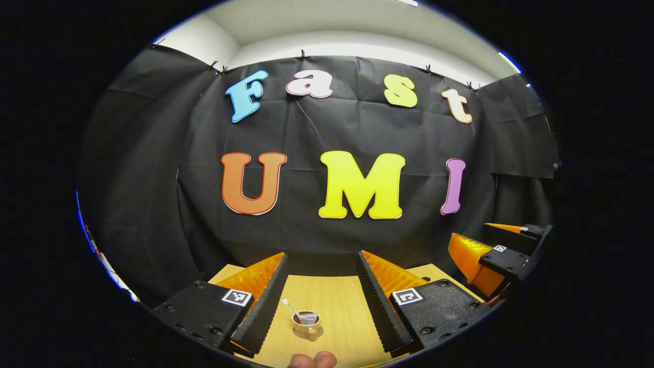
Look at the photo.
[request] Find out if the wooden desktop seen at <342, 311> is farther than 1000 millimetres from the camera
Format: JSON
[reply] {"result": false}
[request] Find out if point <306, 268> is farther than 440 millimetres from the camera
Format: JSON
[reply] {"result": true}
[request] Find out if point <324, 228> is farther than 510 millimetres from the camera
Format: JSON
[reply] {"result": true}
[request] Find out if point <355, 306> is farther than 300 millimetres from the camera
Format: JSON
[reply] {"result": true}
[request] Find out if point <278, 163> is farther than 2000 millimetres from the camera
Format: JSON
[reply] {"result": false}
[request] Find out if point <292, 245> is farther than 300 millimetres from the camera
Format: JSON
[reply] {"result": true}
